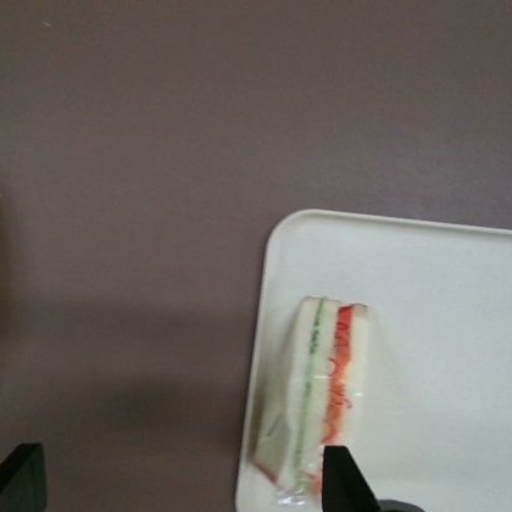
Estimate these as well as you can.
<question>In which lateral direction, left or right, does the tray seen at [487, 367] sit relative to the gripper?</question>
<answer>right</answer>
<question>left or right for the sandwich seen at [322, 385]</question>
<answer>right</answer>
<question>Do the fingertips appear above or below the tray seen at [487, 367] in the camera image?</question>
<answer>below</answer>
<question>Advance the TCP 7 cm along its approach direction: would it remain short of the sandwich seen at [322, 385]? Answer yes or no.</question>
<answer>yes</answer>
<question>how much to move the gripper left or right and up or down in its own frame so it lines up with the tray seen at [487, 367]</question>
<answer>right by 21.0 cm, down by 3.0 cm</answer>
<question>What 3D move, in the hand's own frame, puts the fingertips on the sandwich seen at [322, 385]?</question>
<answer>right by 8.0 cm, down by 3.1 cm, forward by 14.9 cm</answer>
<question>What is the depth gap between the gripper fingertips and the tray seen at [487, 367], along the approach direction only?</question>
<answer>18.3 cm</answer>
